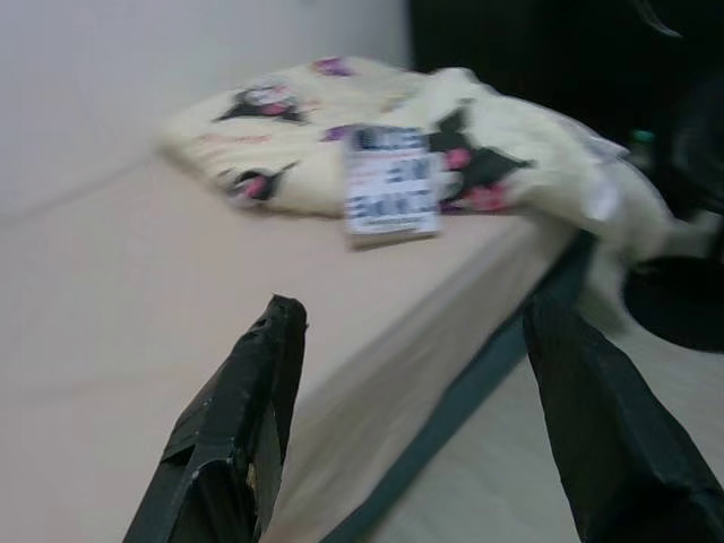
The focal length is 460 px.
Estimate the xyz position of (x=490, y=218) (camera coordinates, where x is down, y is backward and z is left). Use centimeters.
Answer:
(-8.8, -77.3, -20.6)

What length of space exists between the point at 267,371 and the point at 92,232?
38.57 inches

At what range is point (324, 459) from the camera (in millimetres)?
620

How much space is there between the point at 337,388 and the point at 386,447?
18.2 centimetres

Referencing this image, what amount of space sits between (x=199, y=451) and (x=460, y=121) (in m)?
0.803

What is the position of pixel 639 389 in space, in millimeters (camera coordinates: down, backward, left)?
(19, -72, -43)

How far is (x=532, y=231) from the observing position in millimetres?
792

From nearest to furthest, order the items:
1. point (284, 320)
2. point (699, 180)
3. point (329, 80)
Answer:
point (284, 320), point (699, 180), point (329, 80)

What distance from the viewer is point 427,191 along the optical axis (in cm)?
76.0

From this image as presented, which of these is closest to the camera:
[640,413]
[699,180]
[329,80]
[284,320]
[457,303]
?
[640,413]

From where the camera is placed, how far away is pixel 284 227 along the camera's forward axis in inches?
32.50

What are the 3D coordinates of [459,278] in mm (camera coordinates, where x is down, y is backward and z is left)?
(12, -702, -141)

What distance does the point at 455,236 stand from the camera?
751 mm

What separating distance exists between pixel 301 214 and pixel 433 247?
0.260 metres

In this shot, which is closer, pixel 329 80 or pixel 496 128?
pixel 496 128

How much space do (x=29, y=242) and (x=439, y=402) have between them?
84.8cm

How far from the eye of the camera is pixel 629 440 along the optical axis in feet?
0.216

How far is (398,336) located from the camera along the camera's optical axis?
0.645 m

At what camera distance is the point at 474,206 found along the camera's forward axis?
2.539ft

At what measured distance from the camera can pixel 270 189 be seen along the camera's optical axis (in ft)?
2.651

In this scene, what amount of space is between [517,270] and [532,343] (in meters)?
0.731

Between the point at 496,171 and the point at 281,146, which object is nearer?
the point at 496,171

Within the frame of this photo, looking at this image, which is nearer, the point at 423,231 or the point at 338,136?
the point at 423,231
